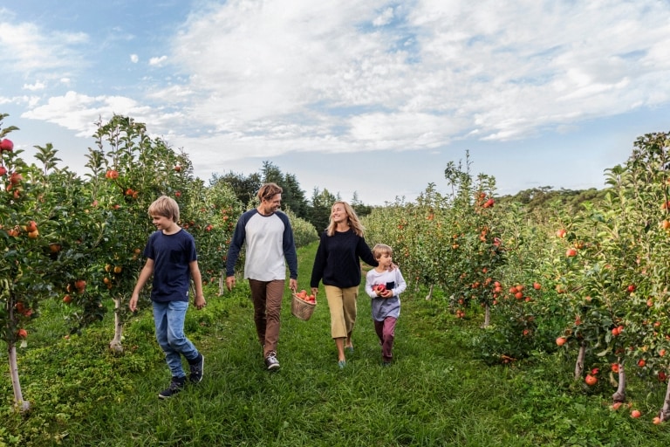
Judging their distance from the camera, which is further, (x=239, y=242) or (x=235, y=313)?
(x=235, y=313)

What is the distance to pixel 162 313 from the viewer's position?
167 inches

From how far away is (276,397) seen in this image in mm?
4285

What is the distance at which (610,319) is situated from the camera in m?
4.16

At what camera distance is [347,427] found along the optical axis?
3838mm

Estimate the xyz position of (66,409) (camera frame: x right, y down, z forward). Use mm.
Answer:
(-2597, 1803, 4113)

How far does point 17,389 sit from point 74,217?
1696 mm

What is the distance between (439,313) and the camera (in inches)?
359

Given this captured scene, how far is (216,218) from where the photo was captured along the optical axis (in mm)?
11289

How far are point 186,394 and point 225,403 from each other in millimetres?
475

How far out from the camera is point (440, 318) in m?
8.55

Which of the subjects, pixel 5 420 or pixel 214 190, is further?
pixel 214 190

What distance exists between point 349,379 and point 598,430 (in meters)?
2.42

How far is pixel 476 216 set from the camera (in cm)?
741

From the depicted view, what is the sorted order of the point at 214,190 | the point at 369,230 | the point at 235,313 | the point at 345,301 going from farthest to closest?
the point at 369,230 → the point at 214,190 → the point at 235,313 → the point at 345,301

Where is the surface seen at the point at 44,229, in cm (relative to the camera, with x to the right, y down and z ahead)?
(-277, 5, 405)

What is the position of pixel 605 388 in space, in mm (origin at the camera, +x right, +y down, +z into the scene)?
(2989, 1824, 4688)

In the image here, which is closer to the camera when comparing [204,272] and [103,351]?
[103,351]

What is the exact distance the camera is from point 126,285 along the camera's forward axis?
5.49 metres

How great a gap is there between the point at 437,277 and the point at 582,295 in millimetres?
4804

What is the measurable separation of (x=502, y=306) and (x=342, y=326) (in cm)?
234

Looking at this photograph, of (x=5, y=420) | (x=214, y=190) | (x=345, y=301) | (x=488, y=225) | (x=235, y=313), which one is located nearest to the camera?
(x=5, y=420)

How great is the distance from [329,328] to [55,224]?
495 centimetres
